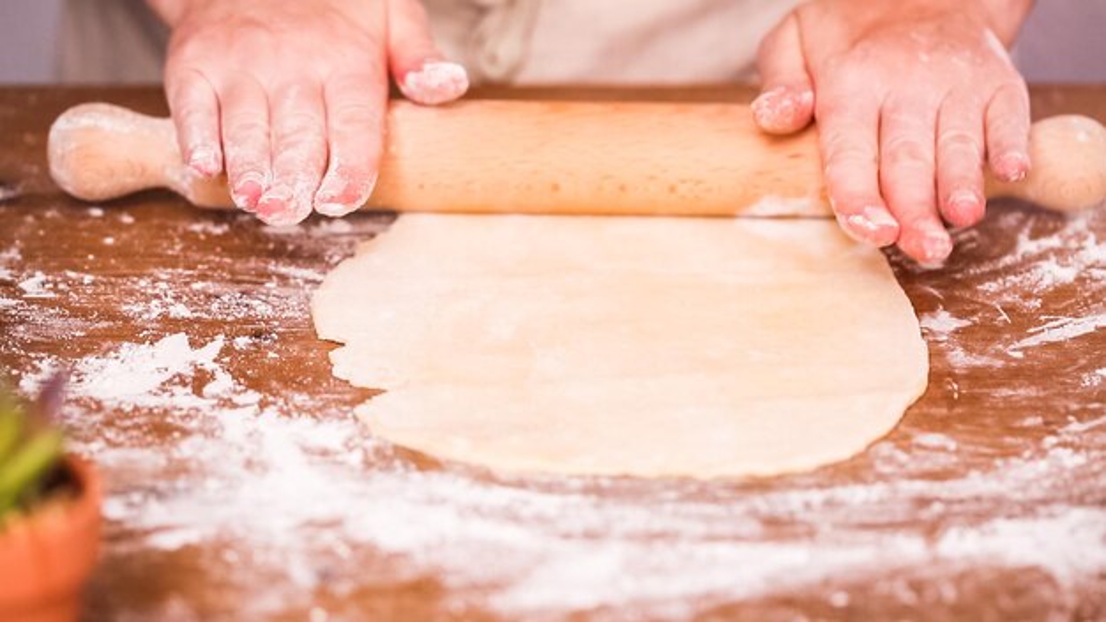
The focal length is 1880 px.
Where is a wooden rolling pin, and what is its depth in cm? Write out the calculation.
Location: (559, 158)
Opposite edges: (50, 151), (1103, 165)
Size in pixels = sqrt((1103 - 50)^2 + (165 - 151)^2) = 1053 px
Physical size ≈ 43.5 cm
Distance from the camera = focal length * physical size / size in pixels = 1880 * 43.5 / 1053 = 77.7 cm
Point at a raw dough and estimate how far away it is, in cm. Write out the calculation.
Location: (626, 343)
Opposite edges: (318, 327), (923, 354)
Size in pixels = sqrt((923 - 318)^2 + (354 - 327)^2) = 606 px
Physical size ≈ 22.2 cm
Distance from the camera = focal length * physical size / size in pixels = 1880 * 22.2 / 606 = 68.9 cm
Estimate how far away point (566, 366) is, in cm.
67.6
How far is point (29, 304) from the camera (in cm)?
72.7
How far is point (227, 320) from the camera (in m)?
0.716
